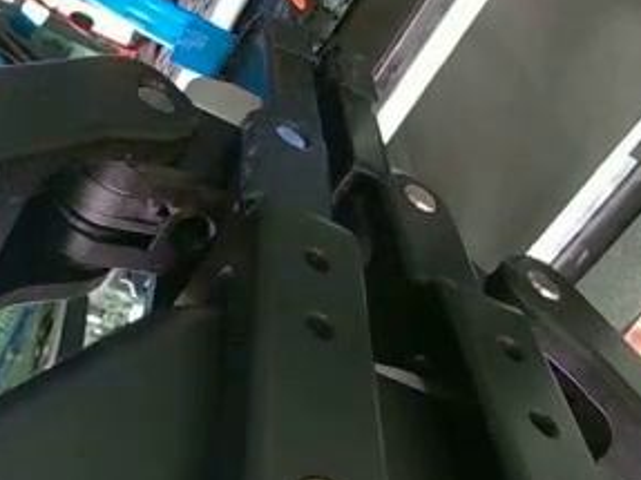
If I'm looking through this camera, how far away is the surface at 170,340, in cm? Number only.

8.2

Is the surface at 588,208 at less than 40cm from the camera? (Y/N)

Y.

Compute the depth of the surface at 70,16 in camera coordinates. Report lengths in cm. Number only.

25.5

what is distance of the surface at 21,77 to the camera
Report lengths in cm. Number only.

9.6

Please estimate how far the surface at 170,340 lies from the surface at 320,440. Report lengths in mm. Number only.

19

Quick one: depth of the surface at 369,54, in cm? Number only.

17.3

